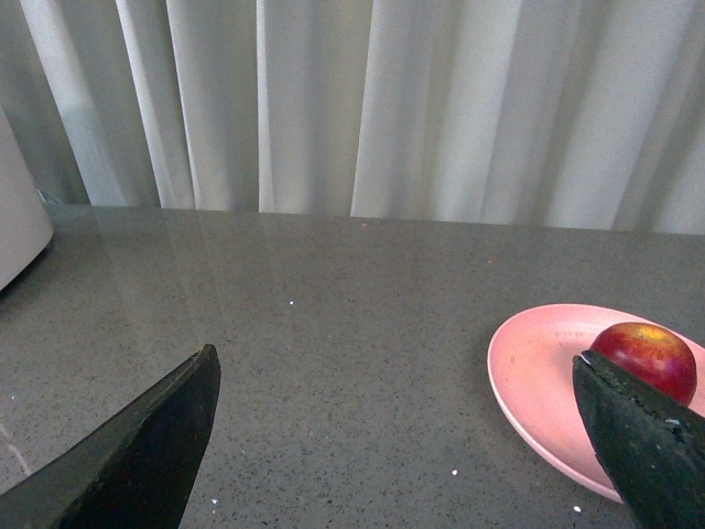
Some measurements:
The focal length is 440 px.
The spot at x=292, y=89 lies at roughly 615 mm from the camera.
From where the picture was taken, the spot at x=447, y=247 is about 651 mm away.
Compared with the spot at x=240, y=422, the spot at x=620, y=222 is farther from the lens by 325 mm.
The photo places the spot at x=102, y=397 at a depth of 406 mm.
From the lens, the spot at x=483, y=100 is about 601 mm away.
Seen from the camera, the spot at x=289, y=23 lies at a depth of 566 mm.
